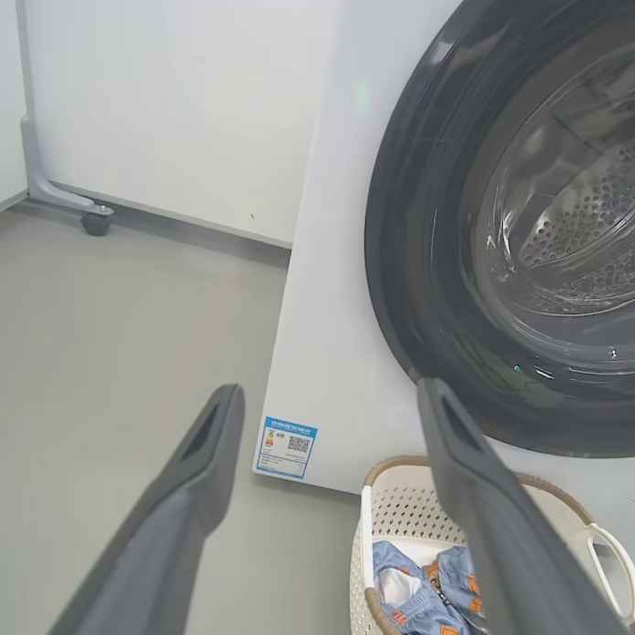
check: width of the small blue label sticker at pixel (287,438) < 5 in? yes
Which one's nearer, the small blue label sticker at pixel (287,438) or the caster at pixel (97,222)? small blue label sticker
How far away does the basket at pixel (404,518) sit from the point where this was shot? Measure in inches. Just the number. 22.2
